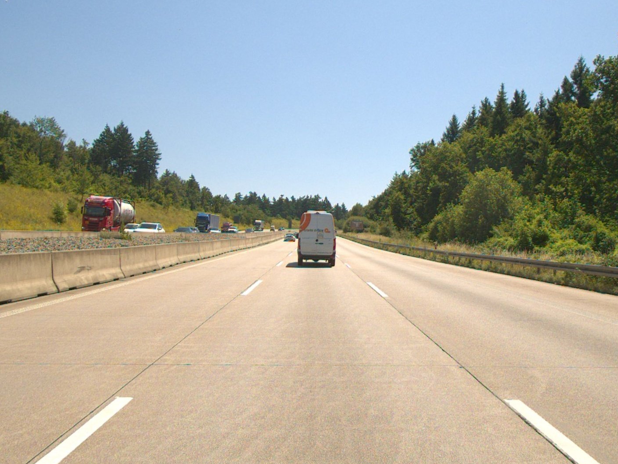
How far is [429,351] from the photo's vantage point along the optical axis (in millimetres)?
9518

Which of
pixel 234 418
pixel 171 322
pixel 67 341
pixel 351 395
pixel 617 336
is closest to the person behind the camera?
pixel 234 418

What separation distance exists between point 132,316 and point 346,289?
821cm

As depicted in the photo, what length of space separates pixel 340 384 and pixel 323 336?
11.7 feet

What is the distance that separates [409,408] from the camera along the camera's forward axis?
6.34 meters

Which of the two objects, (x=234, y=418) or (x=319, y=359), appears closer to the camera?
(x=234, y=418)

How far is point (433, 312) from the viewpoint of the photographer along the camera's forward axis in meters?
14.6

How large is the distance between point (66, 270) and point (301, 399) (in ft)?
47.1

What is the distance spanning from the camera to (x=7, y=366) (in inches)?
330

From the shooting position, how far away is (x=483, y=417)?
6029 millimetres

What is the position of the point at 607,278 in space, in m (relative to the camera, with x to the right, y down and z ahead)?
(9.38, 1.40, 22.00)

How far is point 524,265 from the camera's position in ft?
103

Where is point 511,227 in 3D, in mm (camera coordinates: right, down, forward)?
(15553, -328, 54031)

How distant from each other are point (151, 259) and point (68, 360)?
68.9ft

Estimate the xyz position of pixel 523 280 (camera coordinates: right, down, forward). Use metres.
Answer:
(7.96, 1.71, 26.12)

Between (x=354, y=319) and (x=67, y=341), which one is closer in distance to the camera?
(x=67, y=341)

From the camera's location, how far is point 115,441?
539cm

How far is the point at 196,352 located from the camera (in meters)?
9.38

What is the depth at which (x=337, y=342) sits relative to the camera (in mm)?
10360

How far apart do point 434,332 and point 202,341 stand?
12.4ft

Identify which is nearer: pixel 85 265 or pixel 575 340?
pixel 575 340

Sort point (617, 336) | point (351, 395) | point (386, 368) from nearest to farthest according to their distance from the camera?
point (351, 395) < point (386, 368) < point (617, 336)

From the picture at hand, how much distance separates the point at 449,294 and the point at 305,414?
13.7 meters
